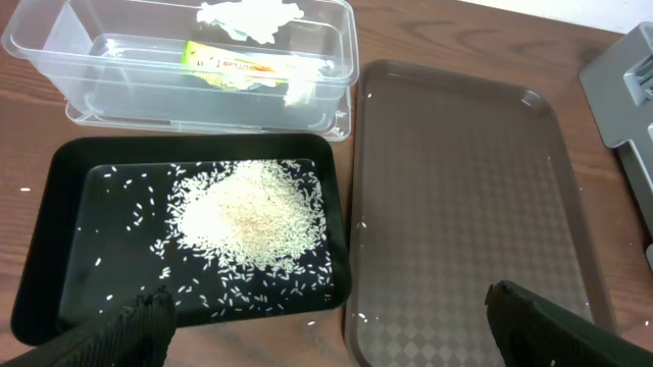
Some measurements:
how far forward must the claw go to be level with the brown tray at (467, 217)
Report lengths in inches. about 11 inches
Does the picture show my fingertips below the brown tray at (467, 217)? yes
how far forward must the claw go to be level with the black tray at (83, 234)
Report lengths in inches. about 8 inches
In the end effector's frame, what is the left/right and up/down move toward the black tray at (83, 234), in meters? left by 0.24 meters, then down by 0.11 meters
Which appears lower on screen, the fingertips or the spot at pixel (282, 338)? the spot at pixel (282, 338)
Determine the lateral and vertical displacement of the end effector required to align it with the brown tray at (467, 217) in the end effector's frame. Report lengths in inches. right by 7 inches, then down by 5 inches
